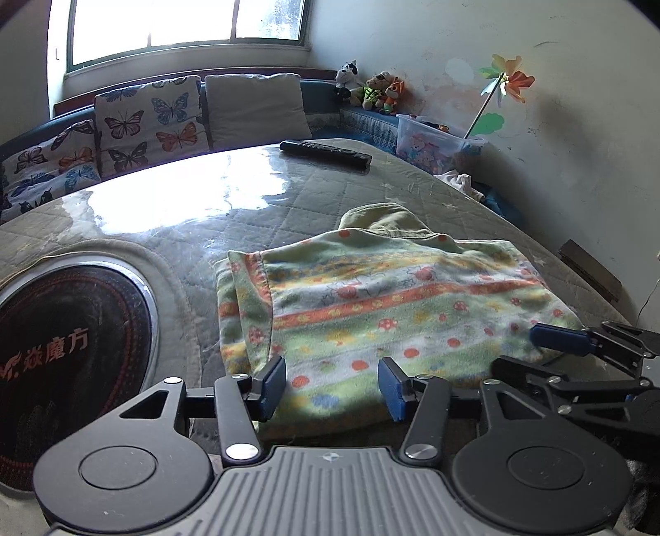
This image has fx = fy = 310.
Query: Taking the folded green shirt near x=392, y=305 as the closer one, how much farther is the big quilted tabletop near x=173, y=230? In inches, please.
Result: 2.9
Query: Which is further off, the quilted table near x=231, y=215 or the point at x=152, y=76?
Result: point at x=152, y=76
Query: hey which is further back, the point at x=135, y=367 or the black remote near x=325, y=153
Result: black remote near x=325, y=153
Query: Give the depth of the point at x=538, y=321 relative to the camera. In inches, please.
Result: 9.2
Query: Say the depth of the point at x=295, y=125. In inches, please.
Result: 64.1
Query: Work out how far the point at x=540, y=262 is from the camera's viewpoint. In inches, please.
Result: 13.6
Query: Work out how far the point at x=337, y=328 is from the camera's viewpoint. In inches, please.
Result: 7.7
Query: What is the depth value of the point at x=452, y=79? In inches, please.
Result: 51.9
